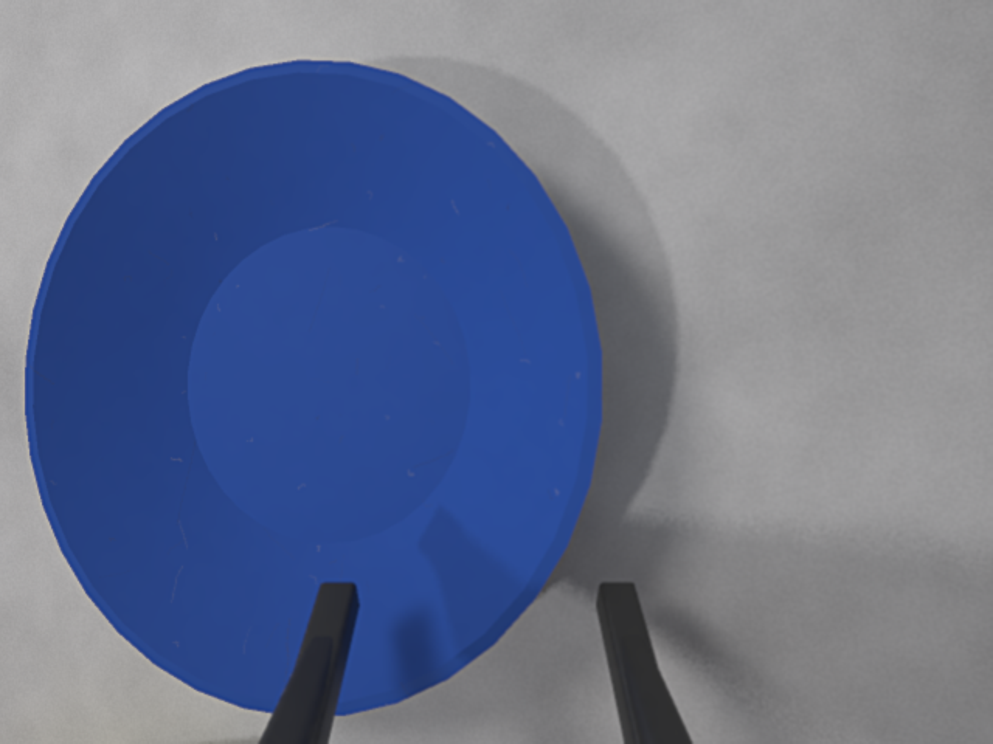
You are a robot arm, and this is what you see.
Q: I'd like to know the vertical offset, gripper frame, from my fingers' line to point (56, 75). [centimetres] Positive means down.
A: -9.6
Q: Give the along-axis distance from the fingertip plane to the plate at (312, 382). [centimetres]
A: 5.0
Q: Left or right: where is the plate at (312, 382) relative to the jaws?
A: left
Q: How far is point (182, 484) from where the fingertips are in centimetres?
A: 9.3
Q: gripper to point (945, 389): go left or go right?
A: right
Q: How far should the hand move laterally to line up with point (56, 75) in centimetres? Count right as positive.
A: -13.8
